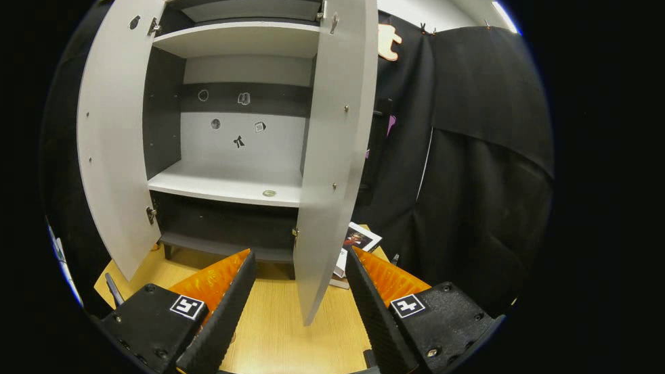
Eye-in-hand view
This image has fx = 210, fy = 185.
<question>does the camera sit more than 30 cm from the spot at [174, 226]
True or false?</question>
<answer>True</answer>
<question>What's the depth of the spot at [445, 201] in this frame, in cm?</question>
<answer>104.0</answer>
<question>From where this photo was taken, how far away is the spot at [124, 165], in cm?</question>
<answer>28.2</answer>
